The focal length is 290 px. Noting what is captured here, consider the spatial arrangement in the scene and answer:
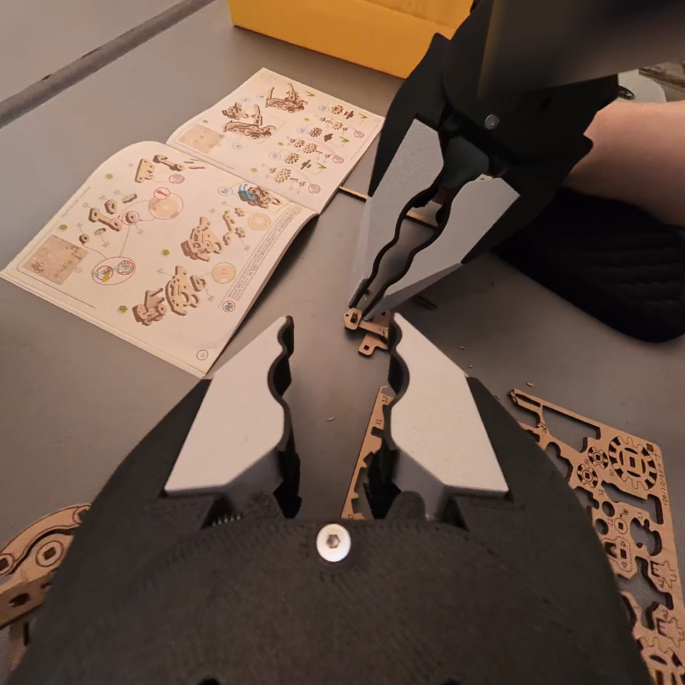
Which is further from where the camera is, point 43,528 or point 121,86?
point 121,86

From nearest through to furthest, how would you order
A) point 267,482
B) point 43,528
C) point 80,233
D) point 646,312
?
point 267,482
point 43,528
point 80,233
point 646,312

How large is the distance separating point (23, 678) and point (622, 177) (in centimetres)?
37.7

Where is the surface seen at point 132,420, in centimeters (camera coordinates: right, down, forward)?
(-11.0, 4.1, 15.1)

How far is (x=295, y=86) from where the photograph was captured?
29.3 cm

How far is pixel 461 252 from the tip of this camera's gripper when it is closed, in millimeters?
73

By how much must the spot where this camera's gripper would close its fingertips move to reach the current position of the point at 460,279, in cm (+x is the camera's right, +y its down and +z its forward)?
(9.1, -3.4, 6.7)

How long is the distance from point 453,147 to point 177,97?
0.864ft

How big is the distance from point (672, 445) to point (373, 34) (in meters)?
0.44

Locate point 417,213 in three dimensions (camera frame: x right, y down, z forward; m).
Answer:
(0.064, -0.109, 0.243)

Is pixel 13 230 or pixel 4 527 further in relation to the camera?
pixel 13 230

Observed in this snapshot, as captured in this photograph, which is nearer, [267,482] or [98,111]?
[267,482]

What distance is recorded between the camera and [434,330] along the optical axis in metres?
0.20

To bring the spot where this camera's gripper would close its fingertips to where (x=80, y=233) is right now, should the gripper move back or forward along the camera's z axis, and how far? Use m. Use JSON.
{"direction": "forward", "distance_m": 0.030}

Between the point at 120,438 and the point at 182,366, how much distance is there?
4.5cm

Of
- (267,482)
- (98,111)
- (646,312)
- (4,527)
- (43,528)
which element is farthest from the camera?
(98,111)

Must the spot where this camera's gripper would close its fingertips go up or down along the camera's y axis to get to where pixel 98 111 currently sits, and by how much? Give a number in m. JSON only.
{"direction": "up", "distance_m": 0.179}

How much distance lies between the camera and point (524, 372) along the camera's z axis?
19.4cm

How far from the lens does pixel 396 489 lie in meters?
0.15

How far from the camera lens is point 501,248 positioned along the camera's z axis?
0.23m

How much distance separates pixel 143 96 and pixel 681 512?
503 mm

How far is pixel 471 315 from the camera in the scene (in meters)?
0.21

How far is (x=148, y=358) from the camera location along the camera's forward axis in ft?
0.54

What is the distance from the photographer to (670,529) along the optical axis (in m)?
0.16

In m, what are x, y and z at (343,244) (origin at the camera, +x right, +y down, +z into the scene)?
(0.000, -0.074, 0.219)

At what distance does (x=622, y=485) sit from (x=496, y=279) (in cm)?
15.1

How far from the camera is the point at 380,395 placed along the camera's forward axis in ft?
0.55
